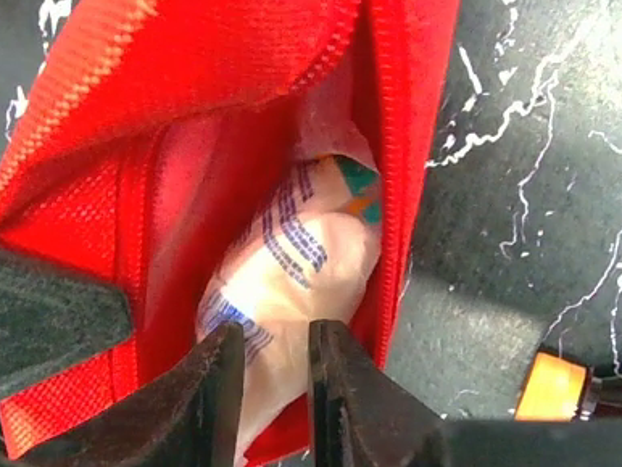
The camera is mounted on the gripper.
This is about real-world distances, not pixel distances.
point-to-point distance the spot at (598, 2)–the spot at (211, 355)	17.4 centimetres.
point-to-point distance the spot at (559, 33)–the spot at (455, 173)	5.7 centimetres.
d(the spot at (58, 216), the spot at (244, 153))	3.9 centimetres.
